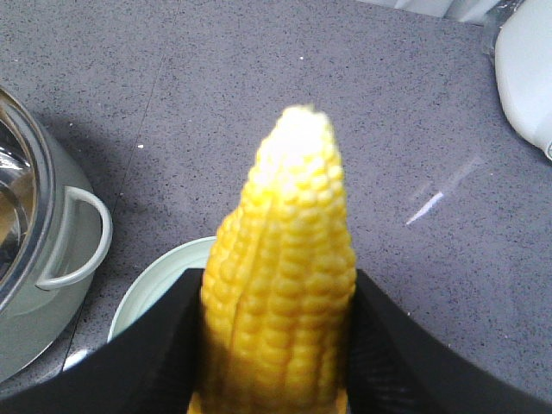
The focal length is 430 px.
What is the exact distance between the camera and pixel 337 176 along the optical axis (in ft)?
0.319

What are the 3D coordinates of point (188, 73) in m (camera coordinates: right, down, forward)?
(-0.101, -0.142, 0.500)

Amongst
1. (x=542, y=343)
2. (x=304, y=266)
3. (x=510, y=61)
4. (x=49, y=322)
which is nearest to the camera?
(x=304, y=266)

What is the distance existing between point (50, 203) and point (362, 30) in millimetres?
435

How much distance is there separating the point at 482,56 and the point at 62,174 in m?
0.510

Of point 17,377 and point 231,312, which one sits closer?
point 231,312

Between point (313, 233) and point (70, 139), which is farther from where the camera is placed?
point (70, 139)

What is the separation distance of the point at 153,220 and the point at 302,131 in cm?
35.7

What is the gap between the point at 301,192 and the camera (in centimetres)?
9.2

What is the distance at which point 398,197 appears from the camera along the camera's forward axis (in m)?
0.461

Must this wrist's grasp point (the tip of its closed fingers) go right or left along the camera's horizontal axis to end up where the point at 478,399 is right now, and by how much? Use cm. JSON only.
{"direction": "right", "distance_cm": 2.9}

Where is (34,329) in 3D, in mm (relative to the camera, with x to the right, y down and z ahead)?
(-193, 108, 345)

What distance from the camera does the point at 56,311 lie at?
0.353 m

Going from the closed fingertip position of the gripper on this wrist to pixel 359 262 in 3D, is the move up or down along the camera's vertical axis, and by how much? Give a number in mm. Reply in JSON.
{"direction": "down", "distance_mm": 39}

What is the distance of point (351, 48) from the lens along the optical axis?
543mm

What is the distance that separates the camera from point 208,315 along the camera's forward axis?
3.90 inches

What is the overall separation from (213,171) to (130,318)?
0.166 meters

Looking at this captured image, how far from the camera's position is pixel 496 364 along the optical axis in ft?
1.312

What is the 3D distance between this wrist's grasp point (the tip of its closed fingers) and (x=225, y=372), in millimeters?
29

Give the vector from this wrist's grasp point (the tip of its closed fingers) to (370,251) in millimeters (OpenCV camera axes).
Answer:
(98, 28, 315)

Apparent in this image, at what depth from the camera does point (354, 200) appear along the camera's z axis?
457 mm

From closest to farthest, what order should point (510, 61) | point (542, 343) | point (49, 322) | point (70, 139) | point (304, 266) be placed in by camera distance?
point (304, 266) < point (49, 322) < point (542, 343) < point (70, 139) < point (510, 61)

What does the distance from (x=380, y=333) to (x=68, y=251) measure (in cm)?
29.5

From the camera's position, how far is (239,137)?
0.474m

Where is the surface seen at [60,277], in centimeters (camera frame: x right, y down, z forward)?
(-14.5, 5.6, 29.2)

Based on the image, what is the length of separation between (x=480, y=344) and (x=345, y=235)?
37.9 centimetres

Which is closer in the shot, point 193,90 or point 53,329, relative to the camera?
point 53,329
